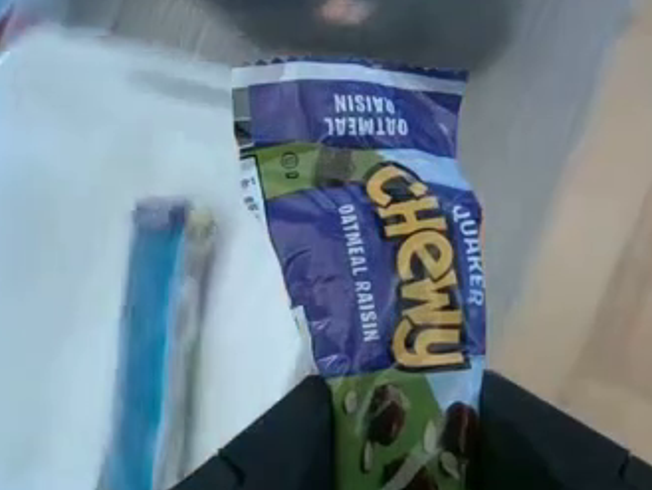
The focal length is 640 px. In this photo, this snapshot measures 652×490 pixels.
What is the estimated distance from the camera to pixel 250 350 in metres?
0.260

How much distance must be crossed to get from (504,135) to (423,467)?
0.608ft

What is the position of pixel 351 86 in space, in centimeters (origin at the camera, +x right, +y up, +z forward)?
(0.4, 2.7, 11.3)

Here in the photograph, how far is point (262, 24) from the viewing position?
0.290m

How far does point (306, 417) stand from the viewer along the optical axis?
8.5 cm

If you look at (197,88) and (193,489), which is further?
(197,88)

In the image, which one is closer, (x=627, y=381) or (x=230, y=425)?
(x=627, y=381)

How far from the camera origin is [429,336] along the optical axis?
0.310 ft

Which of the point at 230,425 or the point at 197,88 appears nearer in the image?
the point at 197,88

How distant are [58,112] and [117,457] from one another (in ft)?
0.455

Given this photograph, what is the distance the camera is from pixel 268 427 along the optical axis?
3.20 inches

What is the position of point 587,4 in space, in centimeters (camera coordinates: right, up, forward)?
(9.9, 9.0, 24.9)

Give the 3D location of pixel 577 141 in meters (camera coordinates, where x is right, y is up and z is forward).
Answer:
(0.093, 0.038, 0.241)

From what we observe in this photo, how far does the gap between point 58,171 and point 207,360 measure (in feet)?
0.318

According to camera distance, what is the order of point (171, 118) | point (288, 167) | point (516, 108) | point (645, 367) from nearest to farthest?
point (288, 167), point (645, 367), point (516, 108), point (171, 118)

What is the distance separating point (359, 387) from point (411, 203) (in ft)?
0.102

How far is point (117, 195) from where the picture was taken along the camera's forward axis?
295 millimetres

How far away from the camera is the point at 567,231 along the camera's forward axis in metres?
0.237

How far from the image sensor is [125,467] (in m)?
0.253

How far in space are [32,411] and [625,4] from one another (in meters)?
0.296

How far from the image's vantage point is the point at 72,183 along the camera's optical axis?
269 mm

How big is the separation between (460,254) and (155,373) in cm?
18.0

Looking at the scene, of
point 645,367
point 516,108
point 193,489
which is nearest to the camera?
point 193,489
